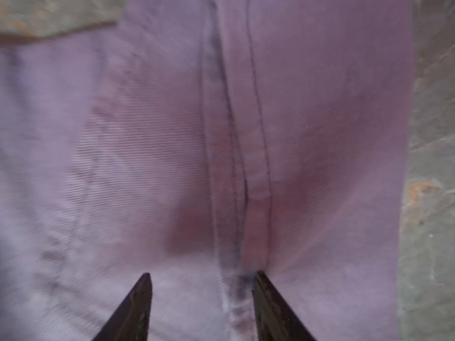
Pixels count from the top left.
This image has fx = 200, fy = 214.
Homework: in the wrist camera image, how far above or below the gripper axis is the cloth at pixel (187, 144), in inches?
2.0 in up.

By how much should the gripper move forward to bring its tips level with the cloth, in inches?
1.7 in.

